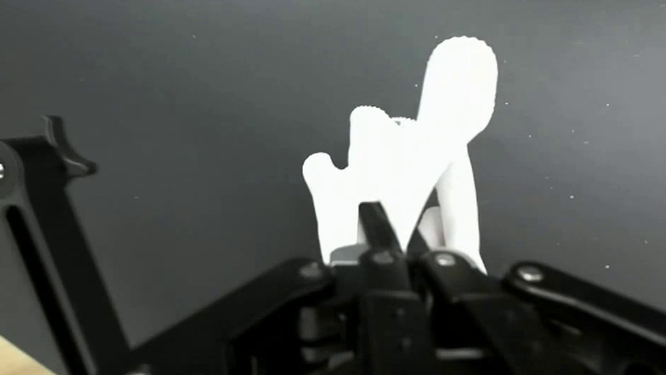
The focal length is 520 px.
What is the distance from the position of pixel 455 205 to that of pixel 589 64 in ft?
0.82

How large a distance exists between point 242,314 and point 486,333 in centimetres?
4.6

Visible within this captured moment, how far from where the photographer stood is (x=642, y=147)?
15.11 inches

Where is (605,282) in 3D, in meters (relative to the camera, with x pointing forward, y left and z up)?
(0.399, -0.198, -0.069)

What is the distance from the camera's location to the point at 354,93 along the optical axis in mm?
405

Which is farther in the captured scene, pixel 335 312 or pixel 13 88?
pixel 13 88

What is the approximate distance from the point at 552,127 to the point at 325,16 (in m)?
0.19

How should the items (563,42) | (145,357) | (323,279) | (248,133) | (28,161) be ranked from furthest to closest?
(248,133) > (563,42) > (28,161) > (323,279) > (145,357)

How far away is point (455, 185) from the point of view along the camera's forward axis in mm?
193

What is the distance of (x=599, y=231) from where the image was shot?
0.40 meters

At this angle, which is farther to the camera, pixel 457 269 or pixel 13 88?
pixel 13 88

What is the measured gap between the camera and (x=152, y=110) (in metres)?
0.43

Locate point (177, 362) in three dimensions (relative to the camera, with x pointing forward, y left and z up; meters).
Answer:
(0.089, 0.027, -0.030)

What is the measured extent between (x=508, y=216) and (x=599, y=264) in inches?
2.82

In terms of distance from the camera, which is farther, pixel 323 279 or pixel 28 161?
pixel 28 161

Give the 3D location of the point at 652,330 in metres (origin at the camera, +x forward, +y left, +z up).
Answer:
(0.107, -0.061, -0.028)

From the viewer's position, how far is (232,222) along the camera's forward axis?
433 mm

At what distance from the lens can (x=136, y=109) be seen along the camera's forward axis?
16.98 inches

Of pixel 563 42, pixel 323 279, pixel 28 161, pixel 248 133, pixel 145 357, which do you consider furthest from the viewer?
pixel 248 133

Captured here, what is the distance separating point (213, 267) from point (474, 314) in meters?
0.36

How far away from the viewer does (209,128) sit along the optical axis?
1.393 ft

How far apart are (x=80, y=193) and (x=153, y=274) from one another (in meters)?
0.10

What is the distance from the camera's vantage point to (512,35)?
385 mm
